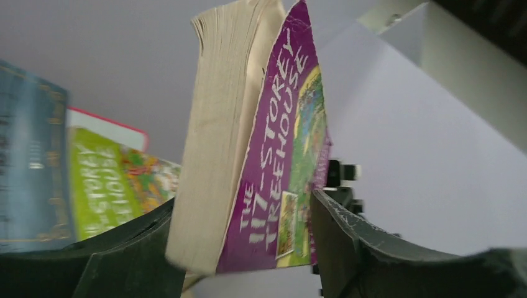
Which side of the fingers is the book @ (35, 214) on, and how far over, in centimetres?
13.7 cm to the left, more or less.
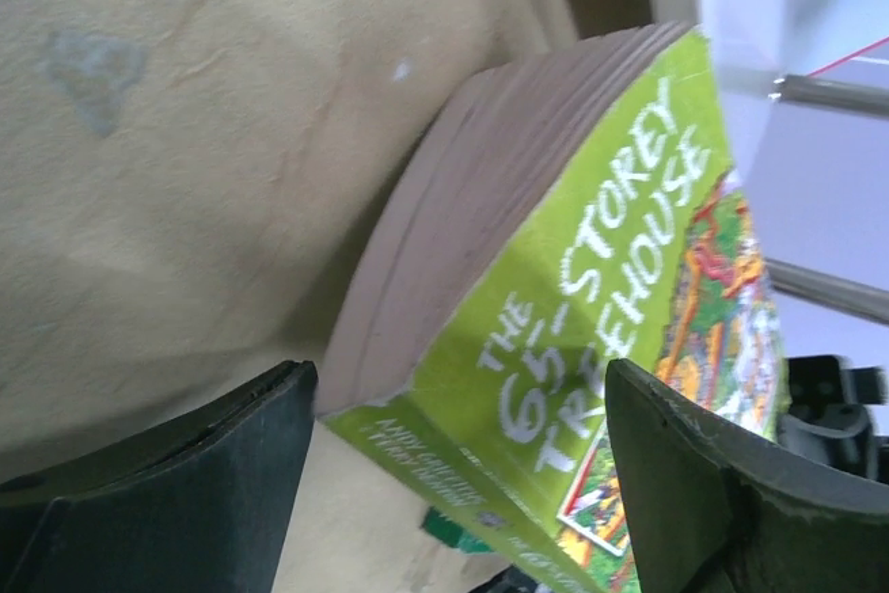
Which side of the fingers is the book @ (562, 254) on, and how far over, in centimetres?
2.5 cm to the right, more or less.
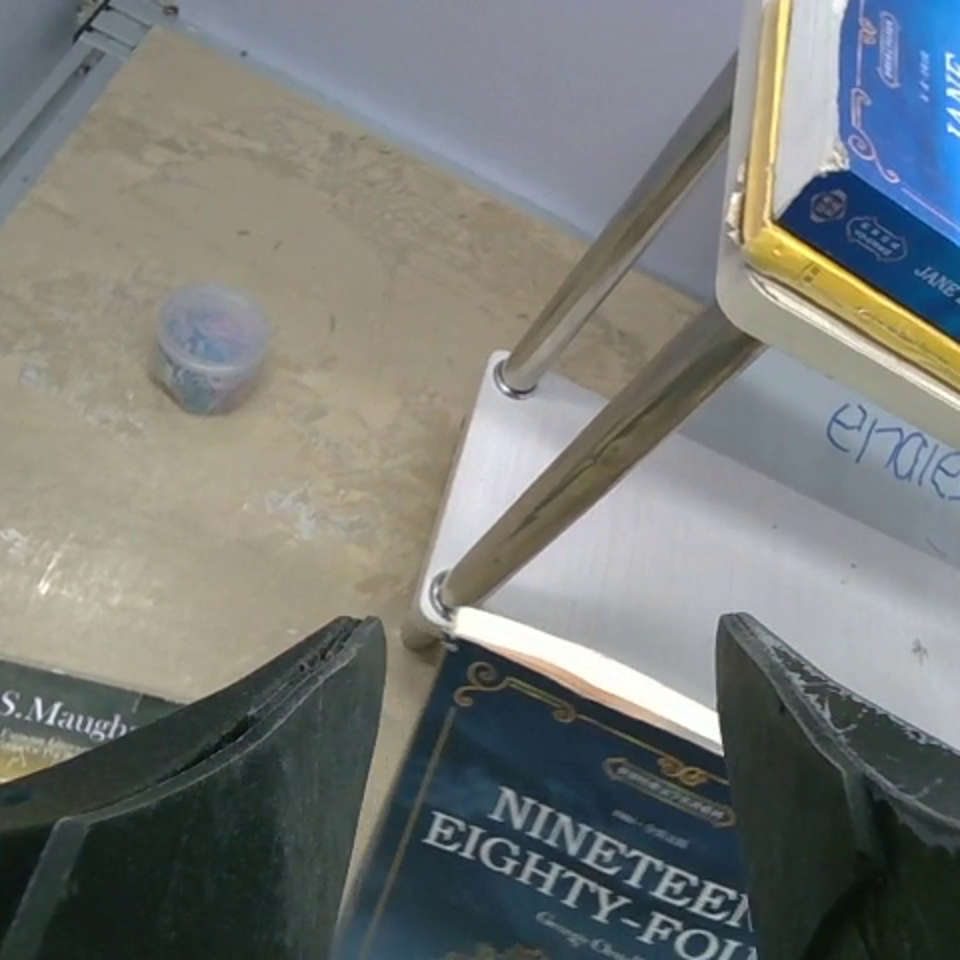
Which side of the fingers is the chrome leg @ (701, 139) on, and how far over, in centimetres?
5.7 cm to the right, more or less.
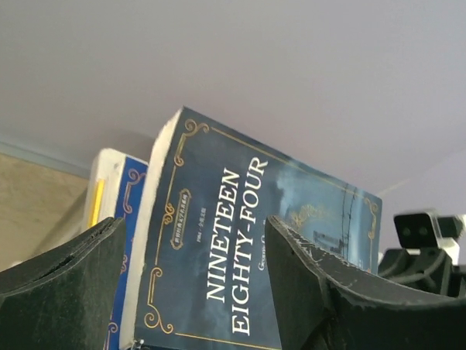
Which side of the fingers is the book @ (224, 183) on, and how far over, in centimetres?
1.6 cm to the right, more or less.
